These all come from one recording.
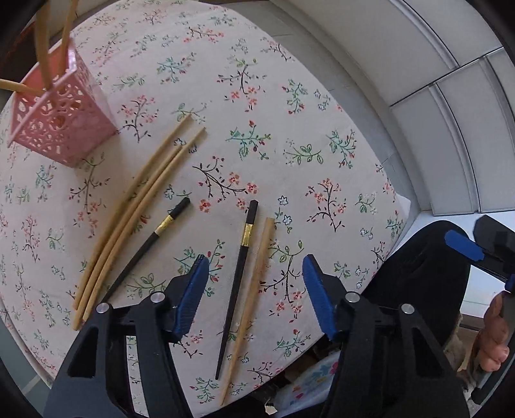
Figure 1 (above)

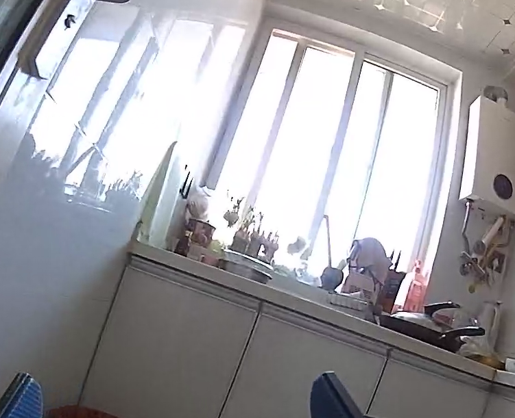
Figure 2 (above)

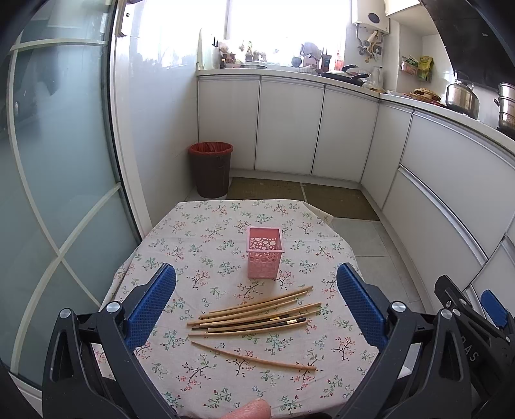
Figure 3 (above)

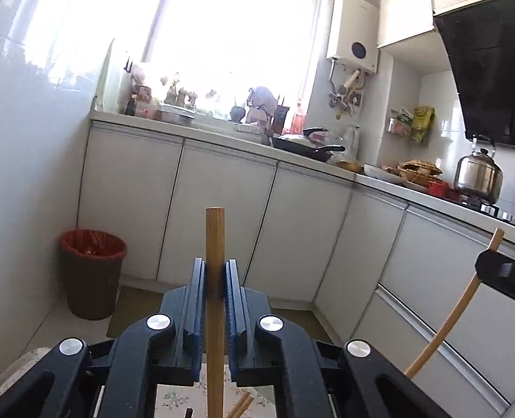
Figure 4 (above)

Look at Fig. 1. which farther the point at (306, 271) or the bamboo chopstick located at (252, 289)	the bamboo chopstick located at (252, 289)
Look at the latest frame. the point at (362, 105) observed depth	1748 mm
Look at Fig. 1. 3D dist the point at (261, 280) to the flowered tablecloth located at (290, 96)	202 mm
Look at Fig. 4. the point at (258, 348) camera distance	70 mm
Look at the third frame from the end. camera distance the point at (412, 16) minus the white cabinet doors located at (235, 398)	826 mm
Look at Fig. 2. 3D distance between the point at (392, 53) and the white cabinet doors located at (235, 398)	1903 mm
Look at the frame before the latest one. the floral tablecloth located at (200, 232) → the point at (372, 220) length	1058 mm
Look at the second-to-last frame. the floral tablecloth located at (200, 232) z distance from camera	570 mm
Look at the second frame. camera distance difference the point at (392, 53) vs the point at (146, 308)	975 mm
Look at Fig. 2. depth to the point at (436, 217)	1875 mm
